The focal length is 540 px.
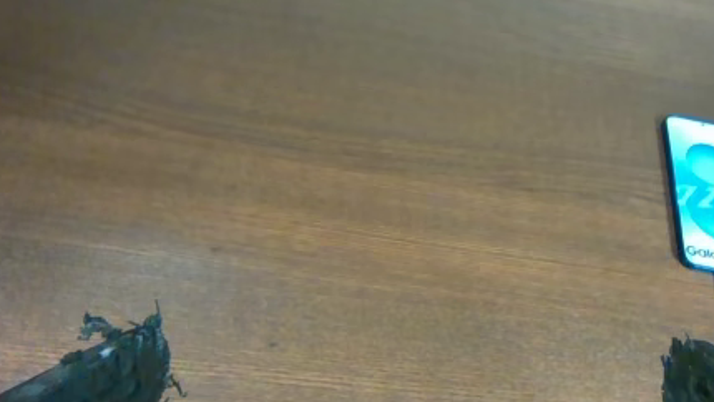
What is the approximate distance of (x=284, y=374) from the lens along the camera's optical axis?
1.176 ft

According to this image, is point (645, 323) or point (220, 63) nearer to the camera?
point (645, 323)

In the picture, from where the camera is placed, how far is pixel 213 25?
1.707 feet

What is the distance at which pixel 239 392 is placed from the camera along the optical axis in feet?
1.156

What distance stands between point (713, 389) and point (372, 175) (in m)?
0.365

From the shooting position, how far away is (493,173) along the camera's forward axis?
0.444 metres

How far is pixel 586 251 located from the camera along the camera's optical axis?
409 millimetres

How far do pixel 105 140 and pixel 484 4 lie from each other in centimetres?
38.6

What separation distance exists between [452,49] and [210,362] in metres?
0.352

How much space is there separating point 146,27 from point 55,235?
0.704 feet

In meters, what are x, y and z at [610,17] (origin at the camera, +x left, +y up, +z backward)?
(-0.282, 0.205, -0.560)

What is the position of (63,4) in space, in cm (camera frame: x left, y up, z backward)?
(26.8, 18.3, -52.4)

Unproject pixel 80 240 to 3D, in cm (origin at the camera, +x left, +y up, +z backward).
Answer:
(19.0, -2.6, -40.3)

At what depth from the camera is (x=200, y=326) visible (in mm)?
373

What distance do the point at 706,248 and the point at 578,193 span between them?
0.363 ft

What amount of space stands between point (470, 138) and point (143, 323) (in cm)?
28.5

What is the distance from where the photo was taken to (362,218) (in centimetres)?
41.8

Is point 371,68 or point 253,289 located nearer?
point 253,289

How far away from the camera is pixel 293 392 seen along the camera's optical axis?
0.352 m

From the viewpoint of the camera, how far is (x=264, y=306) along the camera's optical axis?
1.249 feet

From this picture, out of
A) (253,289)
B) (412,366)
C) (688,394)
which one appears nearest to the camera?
(688,394)

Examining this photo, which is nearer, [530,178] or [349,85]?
[530,178]

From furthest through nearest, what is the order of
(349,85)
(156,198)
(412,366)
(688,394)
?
(349,85)
(156,198)
(412,366)
(688,394)
